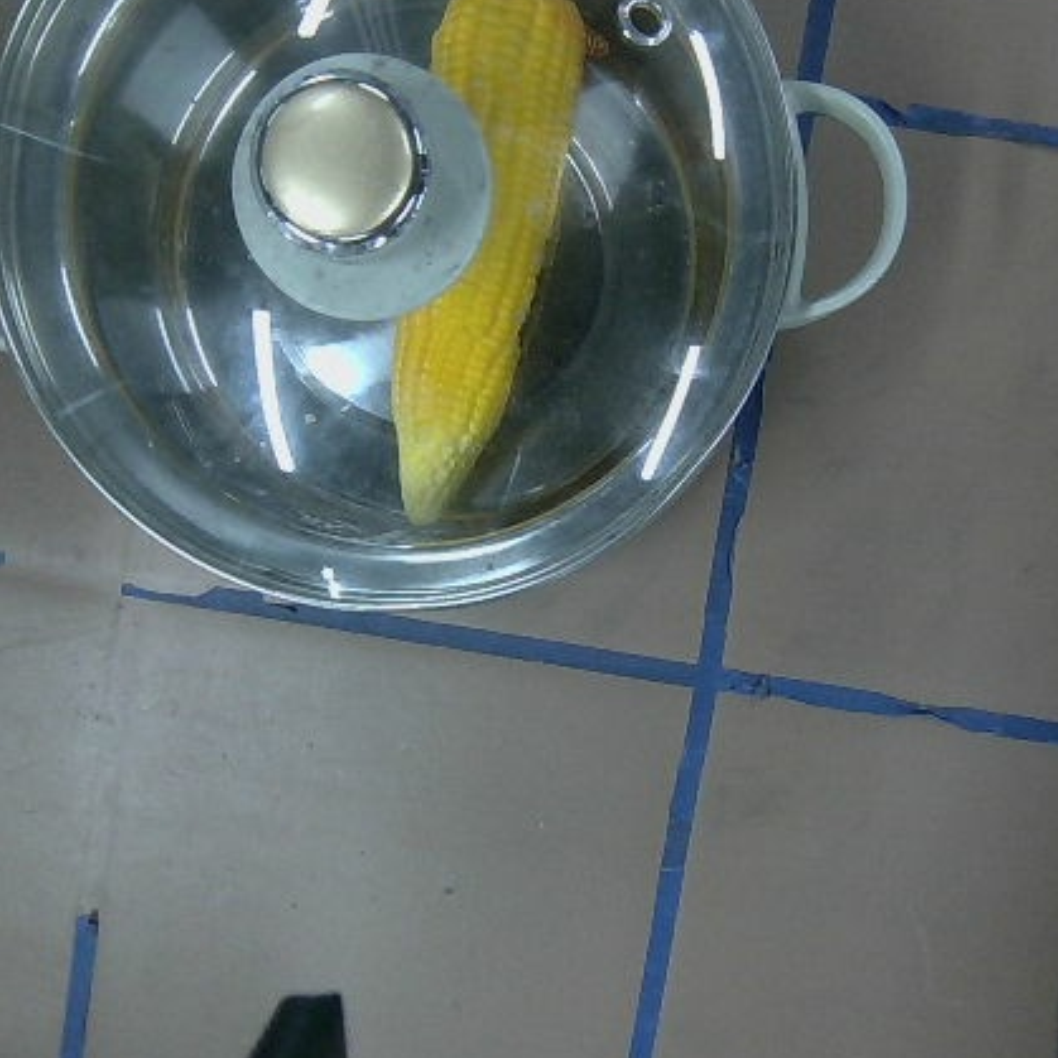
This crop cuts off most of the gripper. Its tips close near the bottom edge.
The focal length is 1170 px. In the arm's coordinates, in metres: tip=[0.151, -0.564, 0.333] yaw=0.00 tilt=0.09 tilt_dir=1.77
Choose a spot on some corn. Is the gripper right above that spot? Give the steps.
Corn: pixel (511, 39)
Spot straight below the gripper: (654, 704)
Gap right in the picture ≈ -0.043 m
Gap up in the picture ≈ 0.229 m
Picture right, in the arm's axes = (cos(yaw), sin(yaw)) = (cos(0.00), sin(0.00)) = (1.000, 0.000)
Picture up, in the arm's axes = (-sin(yaw), cos(yaw)) = (0.000, 1.000)
Move = gap right * picture right + gap up * picture up = -0.043 * (1.000, 0.000) + 0.229 * (0.000, 1.000) = (-0.043, 0.229) m
Goal = tip + move = (0.151, -0.564) + (-0.043, 0.229) = (0.108, -0.335) m
Length of the move = sqrt((-0.043)^2 + 0.229^2) = 0.233 m
Lined up (within 0.02 m)? 0.233 >= 0.02, so no
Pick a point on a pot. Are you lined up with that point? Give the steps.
Pot: pixel (241, 185)
Spot straight below the gripper: (654, 704)
Gap right in the picture ≈ -0.107 m
Gap up in the picture ≈ 0.161 m
Picture right, in the arm's axes = (cos(yaw), sin(yaw)) = (cos(0.00), sin(0.00)) = (1.000, 0.000)
Picture up, in the arm's axes = (-sin(yaw), cos(yaw)) = (0.000, 1.000)
Move = gap right * picture right + gap up * picture up = -0.107 * (1.000, 0.000) + 0.161 * (0.000, 1.000) = (-0.107, 0.161) m
Goal = tip + move = (0.151, -0.564) + (-0.107, 0.161) = (0.044, -0.403) m
Length of the move = sqrt((-0.107)^2 + 0.161^2) = 0.193 m
Lined up (within 0.02 m)? 0.193 >= 0.02, so no
